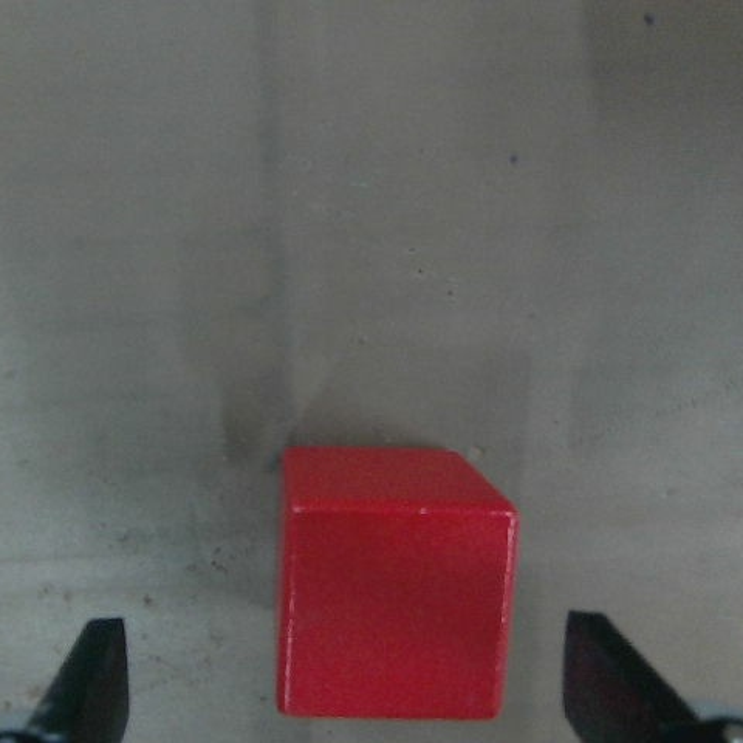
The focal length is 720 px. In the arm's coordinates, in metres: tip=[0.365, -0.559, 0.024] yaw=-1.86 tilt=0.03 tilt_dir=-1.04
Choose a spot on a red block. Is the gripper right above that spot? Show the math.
Red block: at (400, 537)
Where the gripper would land: (340, 630)
Error right in the image ~ 0.012 m
Error up in the image ~ 0.024 m
Image right, in the arm's axes = (cos(yaw), sin(yaw)) = (cos(-1.86), sin(-1.86)) = (-0.285, -0.958)
Image up, in the arm's axes = (-sin(yaw), cos(yaw)) = (0.958, -0.285)
Move = error right * image right + error up * image up = 0.012 * (-0.285, -0.958) + 0.024 * (0.958, -0.285) = (0.020, -0.018) m
New position = tip + move = (0.365, -0.559) + (0.020, -0.018) = (0.385, -0.577) m
Distance to move = sqrt(0.020**2 + (-0.018)**2) = 0.027 m
Lined up (within 0.02 m)? 0.027 >= 0.02, so no
